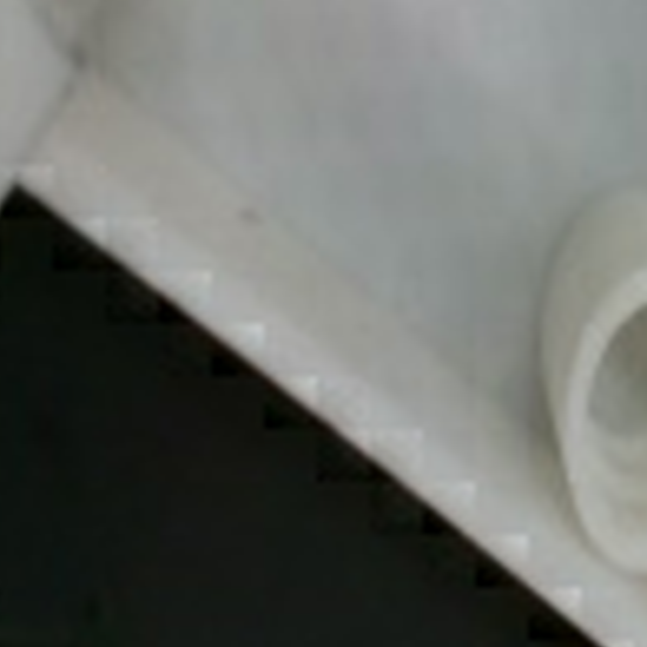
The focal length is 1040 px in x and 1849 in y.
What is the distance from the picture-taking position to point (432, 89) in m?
0.20

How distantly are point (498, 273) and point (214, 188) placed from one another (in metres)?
0.06

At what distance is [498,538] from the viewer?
18.3 centimetres

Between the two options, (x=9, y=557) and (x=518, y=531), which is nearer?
(x=518, y=531)

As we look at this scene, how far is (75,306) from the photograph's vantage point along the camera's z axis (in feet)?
0.68

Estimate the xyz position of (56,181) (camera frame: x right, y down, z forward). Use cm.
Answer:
(-4.2, -1.3, 17.5)

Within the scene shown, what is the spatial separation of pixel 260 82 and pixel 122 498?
55 millimetres

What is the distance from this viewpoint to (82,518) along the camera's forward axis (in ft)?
0.71

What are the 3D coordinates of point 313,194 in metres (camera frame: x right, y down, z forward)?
(-0.002, -0.014, 0.199)

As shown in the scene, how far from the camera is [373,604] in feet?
0.72

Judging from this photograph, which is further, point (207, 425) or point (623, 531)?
point (207, 425)

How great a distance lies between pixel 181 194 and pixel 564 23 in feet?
0.24

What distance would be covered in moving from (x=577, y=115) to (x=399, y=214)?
1.42 inches

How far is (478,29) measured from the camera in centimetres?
19.2

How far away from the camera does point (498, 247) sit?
20.1cm

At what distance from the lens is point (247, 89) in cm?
19.5

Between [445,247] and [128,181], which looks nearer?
[128,181]

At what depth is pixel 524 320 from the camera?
0.20m

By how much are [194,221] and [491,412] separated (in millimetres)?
62

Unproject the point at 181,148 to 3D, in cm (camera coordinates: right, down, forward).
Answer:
(-2.6, -1.8, 19.6)
